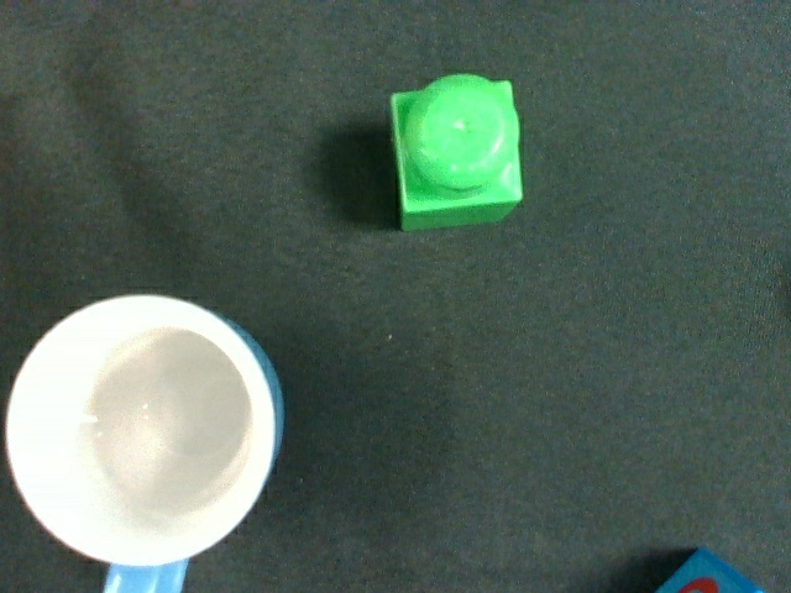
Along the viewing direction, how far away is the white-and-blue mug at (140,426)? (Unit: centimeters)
21.3 centimeters.

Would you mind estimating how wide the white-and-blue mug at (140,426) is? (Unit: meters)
0.061 meters.

